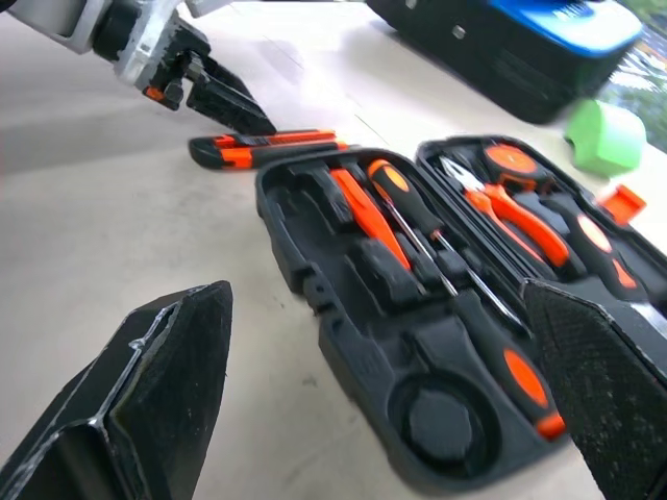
Compute the depth of pixel (449,482) in camera coordinates. Use centimetres. Answer: 18.5cm.
Compute the depth difference, pixel (498,18) minus pixel (449,396). Use centimetres. Answer: 25.4cm.
How far away does pixel (402,468) sit from the point where this was shot in centimetres? Answer: 19.4cm.
What depth would a depth sensor at the camera report for pixel (300,314) in centimetres? Answer: 25.5cm.
depth from camera for pixel (283,115)
Use centimetres. Answer: 40.3cm.
How far from the camera would you say pixel (524,172) is in centimetres? Answer: 35.6cm.
Measure pixel (449,396) to pixel (524,172), straight line. Use centimetres. Answer: 22.6cm.
